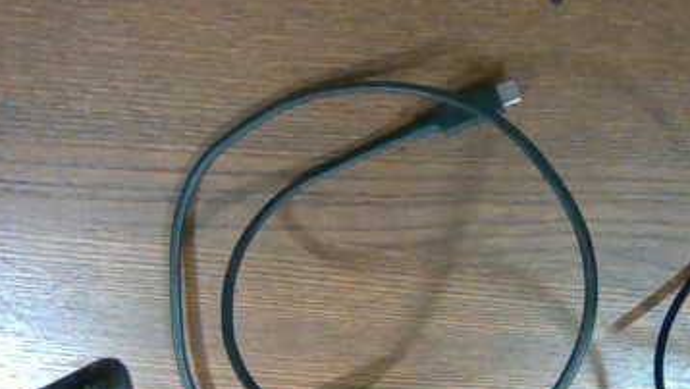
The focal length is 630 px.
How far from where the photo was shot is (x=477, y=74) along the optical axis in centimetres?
21.6

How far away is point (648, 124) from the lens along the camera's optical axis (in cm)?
21.4

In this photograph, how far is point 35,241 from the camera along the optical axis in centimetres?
25.2

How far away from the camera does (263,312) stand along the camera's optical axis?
0.823 feet

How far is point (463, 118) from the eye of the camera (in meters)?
0.22

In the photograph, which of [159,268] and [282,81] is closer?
[282,81]

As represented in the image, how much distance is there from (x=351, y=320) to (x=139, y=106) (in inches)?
4.33

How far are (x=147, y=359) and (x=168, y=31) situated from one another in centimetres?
12.7

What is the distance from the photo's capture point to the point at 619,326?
23.8 cm

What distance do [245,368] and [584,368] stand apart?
13.6 cm

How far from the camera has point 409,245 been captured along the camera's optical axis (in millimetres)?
237

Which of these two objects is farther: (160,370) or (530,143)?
(160,370)

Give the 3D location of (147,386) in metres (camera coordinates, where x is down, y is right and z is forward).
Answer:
(0.076, -0.076, 0.265)

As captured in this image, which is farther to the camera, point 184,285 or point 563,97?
point 184,285

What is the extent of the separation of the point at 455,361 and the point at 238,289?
0.09m

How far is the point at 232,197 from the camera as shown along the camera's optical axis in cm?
23.9

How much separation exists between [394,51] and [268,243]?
0.09 m

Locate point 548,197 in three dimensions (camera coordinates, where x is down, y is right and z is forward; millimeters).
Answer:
(1, 76, 226)

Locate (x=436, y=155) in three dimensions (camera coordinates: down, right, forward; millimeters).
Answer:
(-14, 34, 226)

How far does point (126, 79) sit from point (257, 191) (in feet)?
0.19

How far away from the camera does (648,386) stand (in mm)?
244
